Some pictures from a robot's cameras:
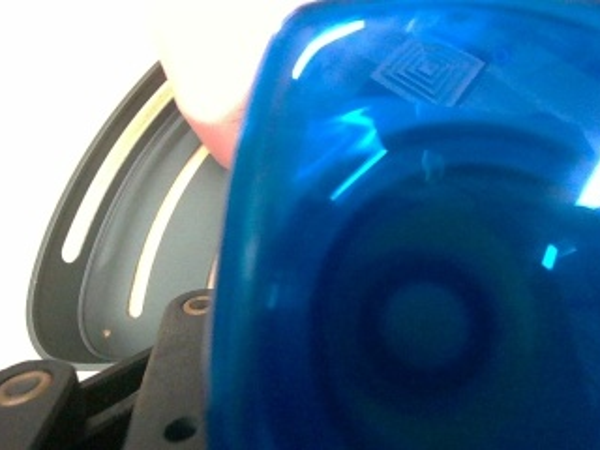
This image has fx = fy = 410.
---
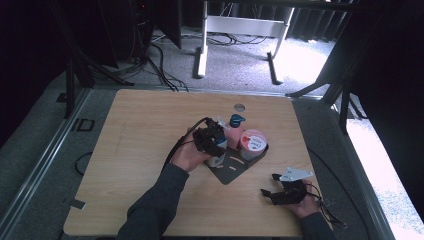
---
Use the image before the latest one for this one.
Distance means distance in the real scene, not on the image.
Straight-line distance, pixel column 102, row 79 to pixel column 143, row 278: 13 cm.
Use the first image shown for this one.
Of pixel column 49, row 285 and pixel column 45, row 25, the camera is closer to pixel column 49, row 285.
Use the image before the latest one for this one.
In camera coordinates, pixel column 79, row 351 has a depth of 20 cm.
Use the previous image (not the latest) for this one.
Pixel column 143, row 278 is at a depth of 23 cm.
